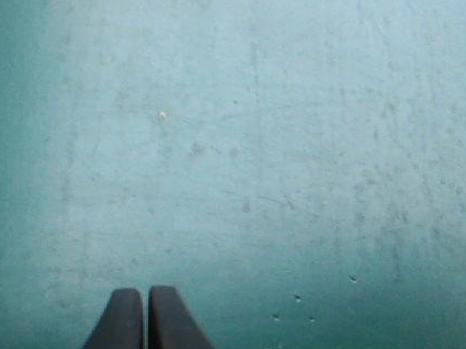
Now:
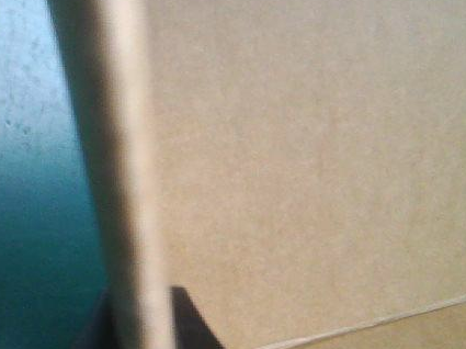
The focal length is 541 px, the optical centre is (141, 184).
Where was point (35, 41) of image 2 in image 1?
[454, 104]
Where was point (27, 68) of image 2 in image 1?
[451, 130]
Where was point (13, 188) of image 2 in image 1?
[456, 250]
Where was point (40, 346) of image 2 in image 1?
out of view
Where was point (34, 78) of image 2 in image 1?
[458, 140]
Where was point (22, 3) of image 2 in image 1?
[438, 69]
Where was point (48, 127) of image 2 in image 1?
out of view
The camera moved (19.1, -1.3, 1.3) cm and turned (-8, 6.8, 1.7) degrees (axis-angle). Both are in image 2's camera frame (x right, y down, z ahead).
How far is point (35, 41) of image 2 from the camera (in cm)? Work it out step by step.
In image 1: (454, 104)
Lens distortion: too large to triangulate
Depth by eye ~ 29.7 cm
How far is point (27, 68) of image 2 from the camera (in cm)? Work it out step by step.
In image 1: (451, 130)
Lens distortion: small
Corrected for the turn = (451, 130) rotated by (8, -6.8, -1.7) degrees = (374, 49)
Disparity in x = 374 - 27 = 347 px
Pixels from centre = 374 - 141 = 233 px
Depth = (focal length * move right - pixels from centre * move ahead) / disparity = (541 * 19.1 - 233 * 1.3) / 347 = (10333.1 - 302.9) / 347 = 10030.2 / 347 = 28.9 cm
